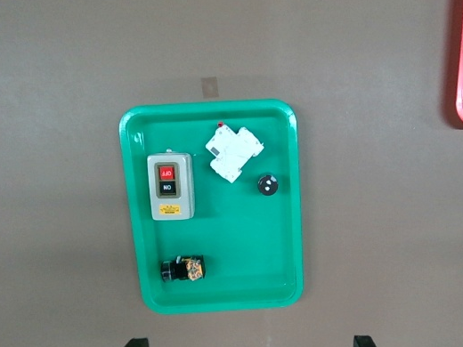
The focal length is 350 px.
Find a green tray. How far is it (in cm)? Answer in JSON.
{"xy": [246, 231], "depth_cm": 57.1}
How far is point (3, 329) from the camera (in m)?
0.591
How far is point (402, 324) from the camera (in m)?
0.619
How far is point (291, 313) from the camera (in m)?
0.606
